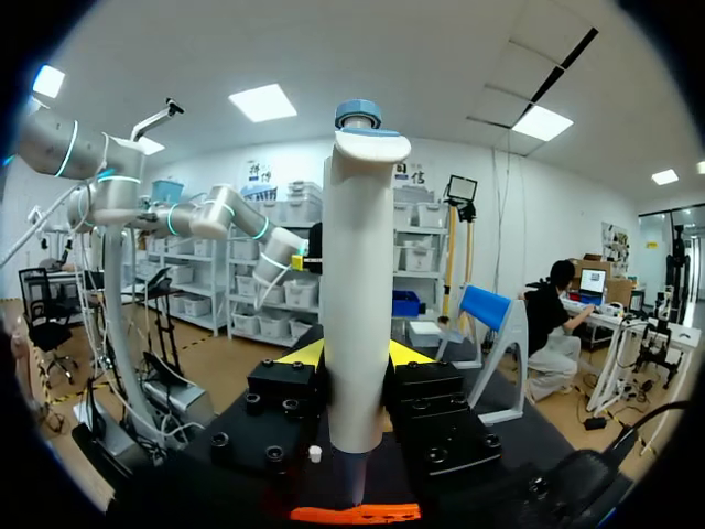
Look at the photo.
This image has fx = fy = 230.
How far is point x=353, y=86 from me, looking through this camera? A rough figure will do. Approximately 1.7 meters
Using depth, how far is point x=353, y=86 from point x=501, y=406? A rough figure will do. Approximately 2.4 meters
depth of point x=516, y=96
A rough figure will do. Approximately 1.4 meters
What's the distance from my viewpoint to point x=430, y=137? A rough figure will do. Approximately 2.6 meters
